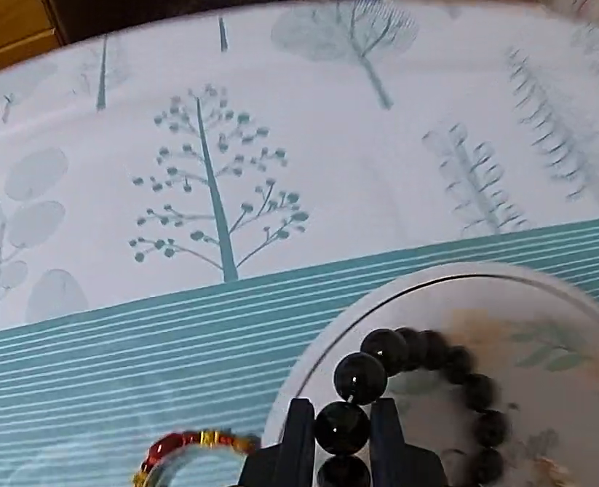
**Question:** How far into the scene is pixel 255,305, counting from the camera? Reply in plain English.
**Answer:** Approximately 190 millimeters.

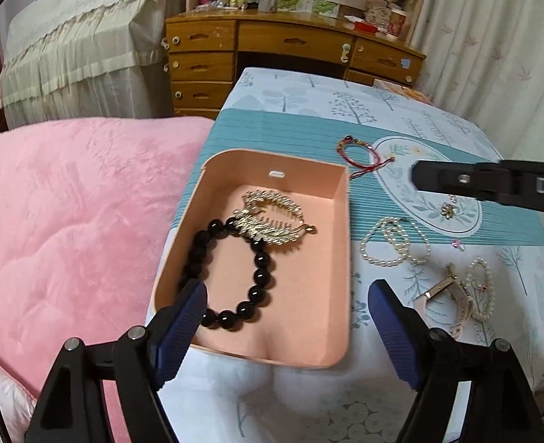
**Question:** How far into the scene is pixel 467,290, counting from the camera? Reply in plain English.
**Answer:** Approximately 205 millimeters.

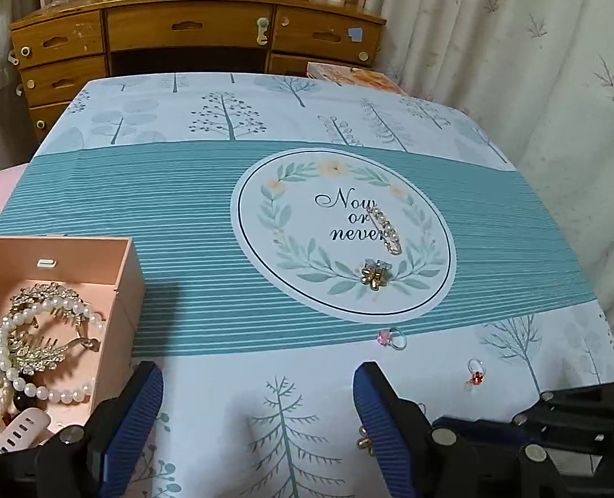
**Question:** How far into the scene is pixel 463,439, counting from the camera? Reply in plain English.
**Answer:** Approximately 73 millimeters.

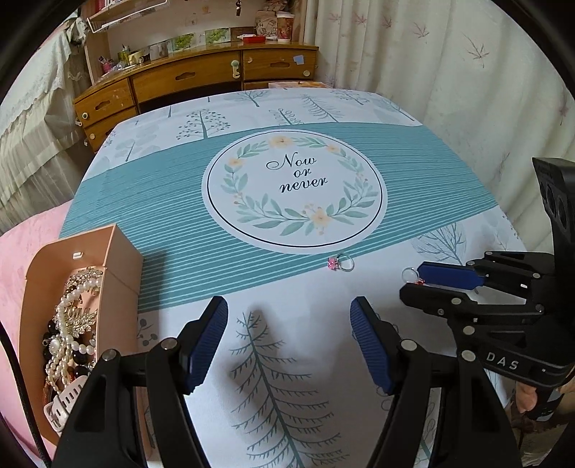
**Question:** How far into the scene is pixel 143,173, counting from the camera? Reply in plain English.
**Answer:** Approximately 231 millimeters.

